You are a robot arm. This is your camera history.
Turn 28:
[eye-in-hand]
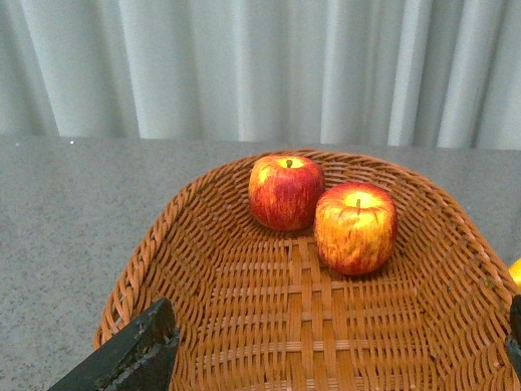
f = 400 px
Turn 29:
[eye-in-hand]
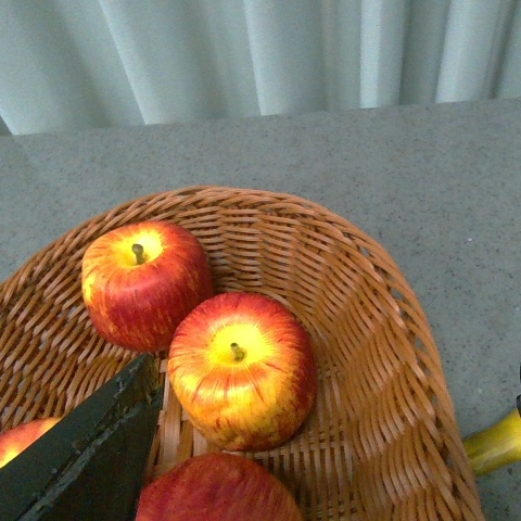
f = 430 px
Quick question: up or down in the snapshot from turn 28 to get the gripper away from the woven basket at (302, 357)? up
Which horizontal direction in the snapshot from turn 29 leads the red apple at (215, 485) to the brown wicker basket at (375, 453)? right
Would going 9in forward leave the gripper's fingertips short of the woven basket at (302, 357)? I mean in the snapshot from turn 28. no
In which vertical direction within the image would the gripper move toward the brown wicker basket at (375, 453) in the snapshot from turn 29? down
